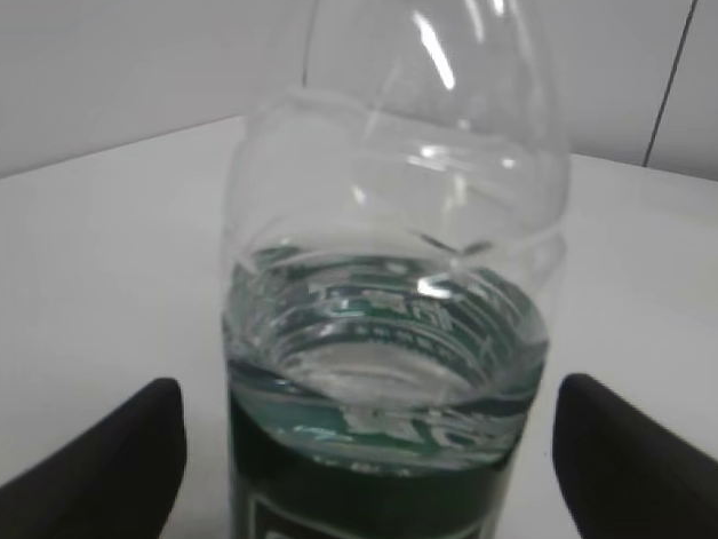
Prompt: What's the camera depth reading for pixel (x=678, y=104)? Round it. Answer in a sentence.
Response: The depth is 0.52 metres.

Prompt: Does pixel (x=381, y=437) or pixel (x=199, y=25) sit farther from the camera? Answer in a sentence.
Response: Pixel (x=199, y=25) is deeper.

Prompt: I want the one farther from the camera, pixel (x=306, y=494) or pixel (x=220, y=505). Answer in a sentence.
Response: Pixel (x=220, y=505) is more distant.

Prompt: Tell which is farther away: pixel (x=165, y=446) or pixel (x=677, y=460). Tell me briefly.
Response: Looks like pixel (x=165, y=446).

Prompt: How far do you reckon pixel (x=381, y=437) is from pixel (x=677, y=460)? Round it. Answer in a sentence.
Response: It comes to 0.04 metres.

